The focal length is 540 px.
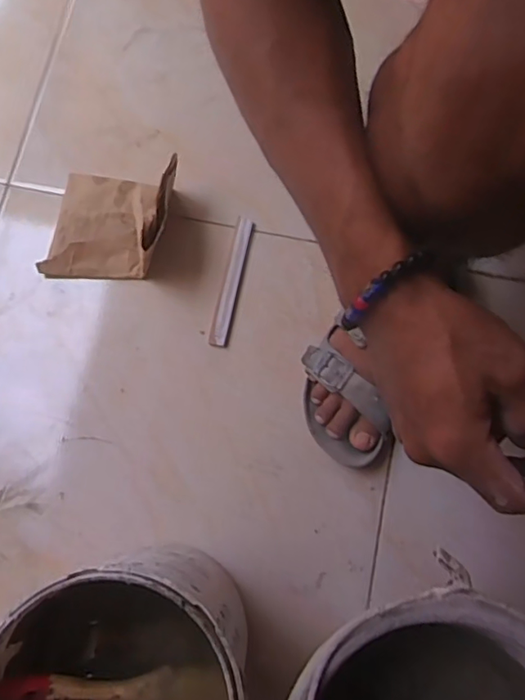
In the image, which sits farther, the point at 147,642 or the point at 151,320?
the point at 151,320

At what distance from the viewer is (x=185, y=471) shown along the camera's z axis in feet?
1.83

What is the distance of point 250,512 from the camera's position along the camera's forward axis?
0.55 metres

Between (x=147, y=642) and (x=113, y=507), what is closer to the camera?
(x=147, y=642)

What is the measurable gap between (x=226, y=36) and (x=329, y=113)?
7.1 cm

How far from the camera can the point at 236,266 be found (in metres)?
0.61

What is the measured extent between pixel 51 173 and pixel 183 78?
0.679 ft

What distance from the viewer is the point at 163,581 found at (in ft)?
1.22

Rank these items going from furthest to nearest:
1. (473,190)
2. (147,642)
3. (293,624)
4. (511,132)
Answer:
(293,624)
(147,642)
(473,190)
(511,132)

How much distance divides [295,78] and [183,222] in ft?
1.22

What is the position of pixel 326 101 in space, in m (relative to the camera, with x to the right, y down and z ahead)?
(0.033, -0.126, 0.272)

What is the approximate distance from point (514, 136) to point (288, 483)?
0.44 m

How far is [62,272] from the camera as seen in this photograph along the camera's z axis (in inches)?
23.94

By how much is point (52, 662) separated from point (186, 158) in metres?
0.53

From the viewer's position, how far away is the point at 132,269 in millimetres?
605

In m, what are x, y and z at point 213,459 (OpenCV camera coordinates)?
(-0.052, 0.115, 0.564)

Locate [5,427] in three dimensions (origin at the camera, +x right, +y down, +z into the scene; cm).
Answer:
(-27.6, 8.3, 57.5)

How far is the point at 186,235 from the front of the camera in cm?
62.4

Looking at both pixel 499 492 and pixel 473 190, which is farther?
pixel 499 492

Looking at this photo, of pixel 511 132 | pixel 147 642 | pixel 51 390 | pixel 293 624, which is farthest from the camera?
pixel 51 390

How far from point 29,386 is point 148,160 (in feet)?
0.97

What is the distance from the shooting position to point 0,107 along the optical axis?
657 millimetres

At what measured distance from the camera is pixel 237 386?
586 mm
